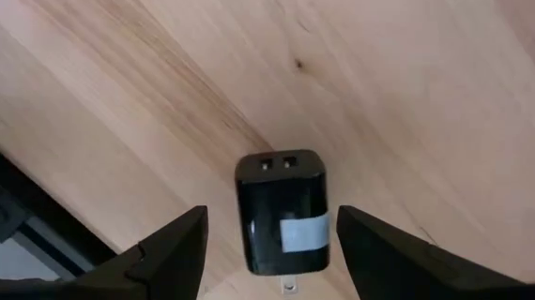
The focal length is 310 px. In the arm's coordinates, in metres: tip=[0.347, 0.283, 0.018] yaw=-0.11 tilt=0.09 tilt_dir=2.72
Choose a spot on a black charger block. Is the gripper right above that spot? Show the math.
Black charger block: at (282, 223)
Where the gripper would land: (277, 218)
Gap right in the image ~ 0.002 m
Gap up in the image ~ 0.001 m
Image right, in the arm's axes = (cos(yaw), sin(yaw)) = (cos(-0.11), sin(-0.11)) = (0.994, -0.110)
Image up, in the arm's axes = (-sin(yaw), cos(yaw)) = (0.110, 0.994)
Move = gap right * image right + gap up * image up = 0.002 * (0.994, -0.110) + 0.001 * (0.110, 0.994) = (0.002, 0.001) m
New position = tip + move = (0.347, 0.283) + (0.002, 0.001) = (0.349, 0.284) m
Distance to move = sqrt(0.002**2 + 0.001**2) = 0.002 m
Lined up (within 0.02 m)? 0.002 < 0.02, so yes
